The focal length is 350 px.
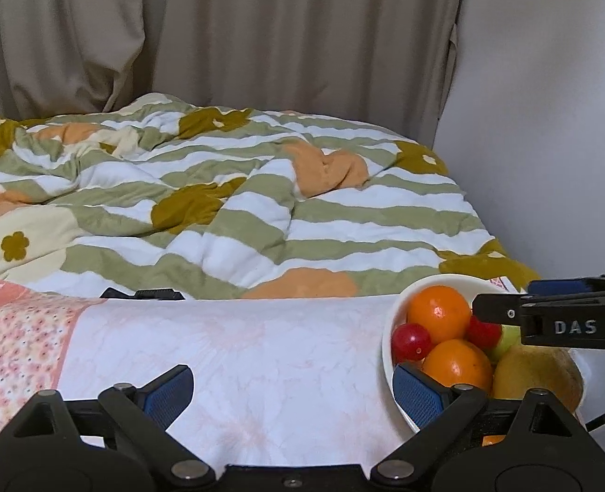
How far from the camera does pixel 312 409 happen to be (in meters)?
0.234

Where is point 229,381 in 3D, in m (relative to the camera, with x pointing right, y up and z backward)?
(-0.055, -0.100, -0.241)

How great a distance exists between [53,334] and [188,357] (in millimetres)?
130

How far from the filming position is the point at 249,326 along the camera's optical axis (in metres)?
0.285

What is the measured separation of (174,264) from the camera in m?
0.509

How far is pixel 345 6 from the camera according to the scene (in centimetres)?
102.8

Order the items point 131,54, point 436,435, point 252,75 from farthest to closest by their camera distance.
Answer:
point 252,75 → point 131,54 → point 436,435

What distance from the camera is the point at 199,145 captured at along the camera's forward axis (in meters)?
0.899

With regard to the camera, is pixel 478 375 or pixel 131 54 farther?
pixel 131 54

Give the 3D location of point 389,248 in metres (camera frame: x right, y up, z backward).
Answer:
(0.164, -0.002, -0.647)

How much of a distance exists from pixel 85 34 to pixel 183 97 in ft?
1.552

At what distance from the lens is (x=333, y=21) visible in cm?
107.0

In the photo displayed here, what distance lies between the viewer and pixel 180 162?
81.6cm

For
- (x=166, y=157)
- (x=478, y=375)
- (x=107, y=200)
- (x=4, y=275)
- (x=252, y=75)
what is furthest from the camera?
(x=252, y=75)

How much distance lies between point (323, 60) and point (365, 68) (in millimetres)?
168

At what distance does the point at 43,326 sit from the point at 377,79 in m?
1.367

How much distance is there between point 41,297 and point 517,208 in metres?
1.066

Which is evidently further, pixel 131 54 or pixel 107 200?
pixel 131 54

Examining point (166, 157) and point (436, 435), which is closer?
point (436, 435)

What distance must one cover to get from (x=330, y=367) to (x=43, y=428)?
22.2 centimetres

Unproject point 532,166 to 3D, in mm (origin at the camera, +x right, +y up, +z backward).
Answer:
(622, 236, -784)

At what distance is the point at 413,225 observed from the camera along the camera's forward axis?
746 mm

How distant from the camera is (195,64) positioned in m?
1.116
